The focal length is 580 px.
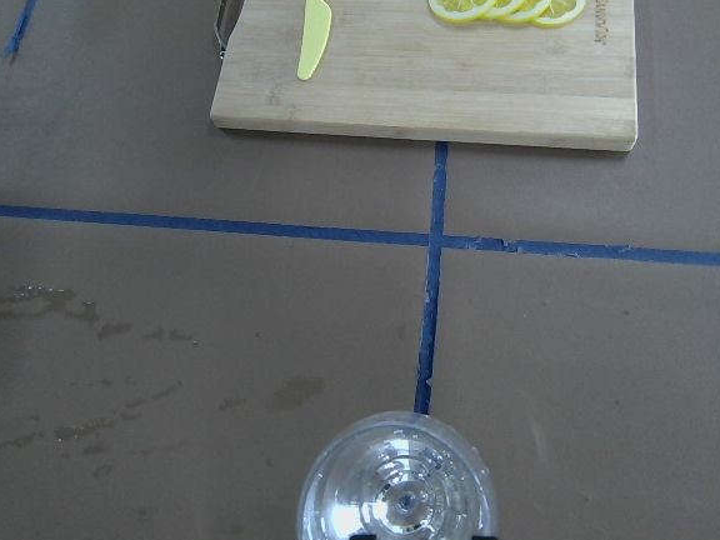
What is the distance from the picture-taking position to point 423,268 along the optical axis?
0.422 metres

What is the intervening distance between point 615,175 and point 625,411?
6.77 inches

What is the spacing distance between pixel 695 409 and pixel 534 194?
180 millimetres

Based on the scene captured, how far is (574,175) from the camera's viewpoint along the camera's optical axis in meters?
0.429

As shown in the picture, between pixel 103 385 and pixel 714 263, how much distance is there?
0.442 metres

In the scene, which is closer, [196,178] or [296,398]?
[296,398]

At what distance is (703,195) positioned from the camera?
16.24 inches

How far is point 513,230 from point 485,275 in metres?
0.041

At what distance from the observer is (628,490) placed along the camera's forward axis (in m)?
0.360

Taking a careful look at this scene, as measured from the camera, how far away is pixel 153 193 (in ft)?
1.539

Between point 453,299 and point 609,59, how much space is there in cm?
22.4

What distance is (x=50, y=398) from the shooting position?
42.5cm

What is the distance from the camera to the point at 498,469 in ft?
1.223

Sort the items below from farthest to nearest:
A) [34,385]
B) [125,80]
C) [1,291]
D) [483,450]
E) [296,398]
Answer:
1. [125,80]
2. [1,291]
3. [34,385]
4. [296,398]
5. [483,450]

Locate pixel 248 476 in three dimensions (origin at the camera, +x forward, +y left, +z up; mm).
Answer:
(391, 74, -138)

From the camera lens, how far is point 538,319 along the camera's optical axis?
40.0 cm

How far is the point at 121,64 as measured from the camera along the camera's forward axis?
515 mm

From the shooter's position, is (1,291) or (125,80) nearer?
(1,291)

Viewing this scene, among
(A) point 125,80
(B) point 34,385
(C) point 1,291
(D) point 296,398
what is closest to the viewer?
(D) point 296,398

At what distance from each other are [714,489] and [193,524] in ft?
1.087

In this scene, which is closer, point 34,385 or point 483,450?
point 483,450

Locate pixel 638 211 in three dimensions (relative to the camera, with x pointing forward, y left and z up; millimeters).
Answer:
(415, -202, 42)

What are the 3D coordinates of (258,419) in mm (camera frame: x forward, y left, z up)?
(402, 70, -103)
